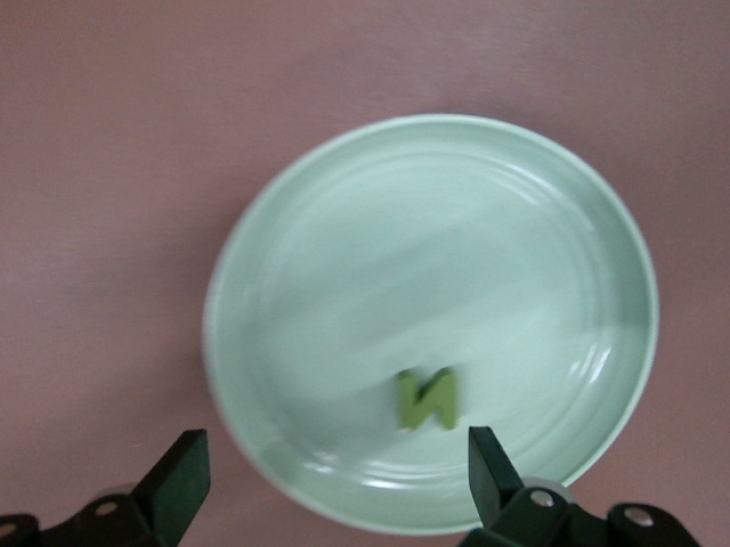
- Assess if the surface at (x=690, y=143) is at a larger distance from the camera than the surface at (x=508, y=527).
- Yep
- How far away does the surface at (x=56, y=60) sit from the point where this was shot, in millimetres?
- Approximately 187 mm
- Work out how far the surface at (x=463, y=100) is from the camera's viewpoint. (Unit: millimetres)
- Approximately 194 mm
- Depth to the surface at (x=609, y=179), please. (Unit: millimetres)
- Approximately 203 mm
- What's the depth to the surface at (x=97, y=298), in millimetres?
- Approximately 214 mm
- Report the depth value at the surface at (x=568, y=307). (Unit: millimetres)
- Approximately 210 mm
